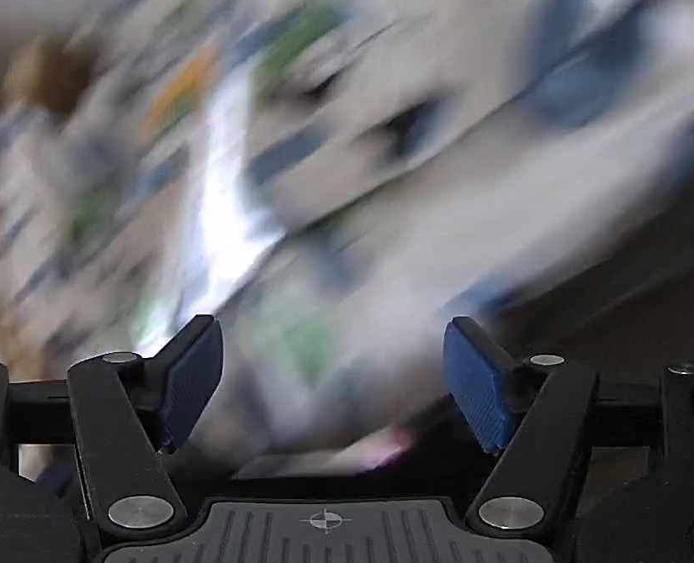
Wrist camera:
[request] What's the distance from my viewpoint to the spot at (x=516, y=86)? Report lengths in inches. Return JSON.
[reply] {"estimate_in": 8.3}
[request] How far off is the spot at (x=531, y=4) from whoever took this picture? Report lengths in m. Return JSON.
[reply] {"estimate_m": 0.208}
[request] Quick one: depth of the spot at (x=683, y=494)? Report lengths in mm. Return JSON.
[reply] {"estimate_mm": 59}
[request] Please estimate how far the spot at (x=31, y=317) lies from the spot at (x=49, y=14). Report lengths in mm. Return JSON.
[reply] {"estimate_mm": 554}
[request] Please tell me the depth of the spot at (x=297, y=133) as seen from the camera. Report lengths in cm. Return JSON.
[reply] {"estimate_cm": 29.9}
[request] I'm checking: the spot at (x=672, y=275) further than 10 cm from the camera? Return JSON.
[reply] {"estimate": true}
